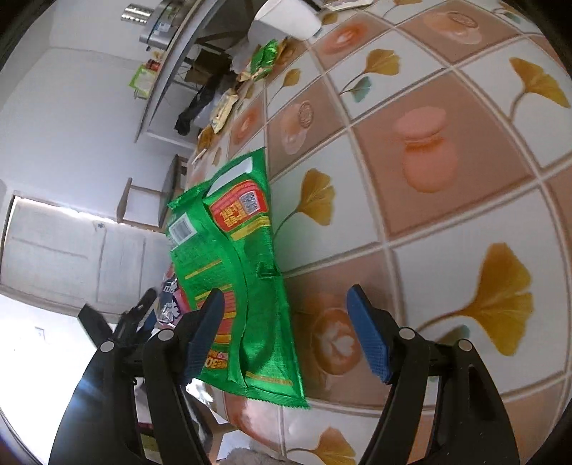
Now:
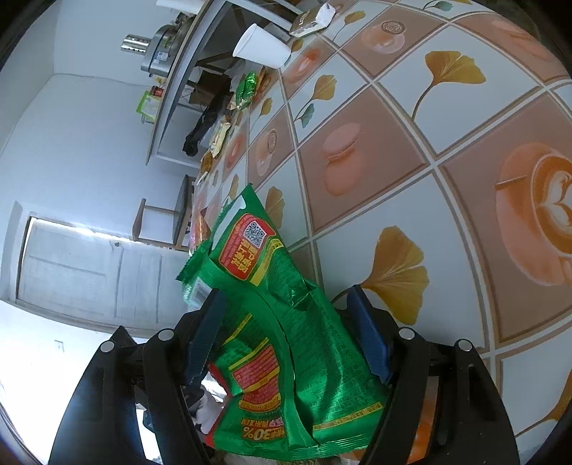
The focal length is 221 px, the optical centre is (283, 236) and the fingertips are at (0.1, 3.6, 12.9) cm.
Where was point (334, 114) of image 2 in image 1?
[404, 93]
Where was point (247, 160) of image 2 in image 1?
[265, 135]
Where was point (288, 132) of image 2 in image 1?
[332, 105]
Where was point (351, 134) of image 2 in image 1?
[436, 119]
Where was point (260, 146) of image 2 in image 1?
[286, 120]
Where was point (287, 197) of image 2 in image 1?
[339, 185]
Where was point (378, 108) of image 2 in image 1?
[467, 98]
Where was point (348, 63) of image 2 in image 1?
[412, 42]
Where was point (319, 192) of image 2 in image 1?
[395, 185]
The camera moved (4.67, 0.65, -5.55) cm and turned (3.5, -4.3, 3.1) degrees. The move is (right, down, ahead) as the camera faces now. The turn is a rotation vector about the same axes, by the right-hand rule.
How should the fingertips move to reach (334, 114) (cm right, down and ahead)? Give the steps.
Same point in image 1: (404, 93)
Lens distortion: too large to triangulate
Depth by eye ≈ 17.3 cm
Right of the camera ≈ 4.6 cm
Down from the camera ≈ -10.9 cm
Offset = (right, down, depth) − fingertips = (4.6, -10.9, 17.3) − (0.1, 3.6, 12.9) = (4.5, -14.5, 4.4) cm
Between the fingers? no
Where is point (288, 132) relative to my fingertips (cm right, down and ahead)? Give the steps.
Same point in image 1: (332, 105)
Lens distortion: too large to triangulate
Depth by eye ≈ 23.3 cm
Right of the camera ≈ 0.6 cm
Down from the camera ≈ -12.0 cm
Offset = (right, down, depth) − fingertips = (0.6, -12.0, 23.3) − (0.1, 3.6, 12.9) = (0.5, -15.6, 10.4) cm
Between the fingers? no
